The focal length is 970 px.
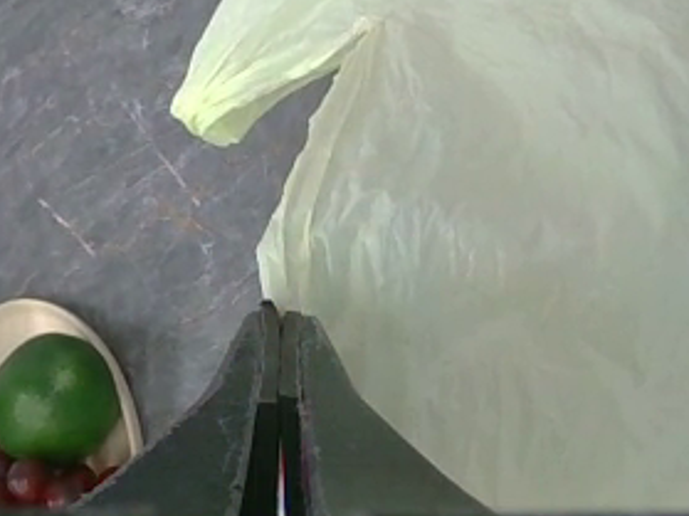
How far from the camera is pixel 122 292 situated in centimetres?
54.8

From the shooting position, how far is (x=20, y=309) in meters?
0.586

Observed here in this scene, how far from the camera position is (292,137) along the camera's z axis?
1.583 feet

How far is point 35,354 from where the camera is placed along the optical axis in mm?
490

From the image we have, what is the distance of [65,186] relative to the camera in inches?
23.10

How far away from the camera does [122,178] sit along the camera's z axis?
0.556 meters

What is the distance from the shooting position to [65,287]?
0.579 metres

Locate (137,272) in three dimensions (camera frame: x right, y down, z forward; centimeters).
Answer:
(-11.7, 0.8, 54.2)

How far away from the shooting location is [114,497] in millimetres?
82

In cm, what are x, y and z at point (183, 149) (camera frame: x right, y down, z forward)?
(-8.9, -6.0, 52.8)

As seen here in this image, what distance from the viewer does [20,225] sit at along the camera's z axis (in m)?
0.611

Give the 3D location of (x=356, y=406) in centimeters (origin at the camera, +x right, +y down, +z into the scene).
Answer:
(0.1, 1.6, 10.6)
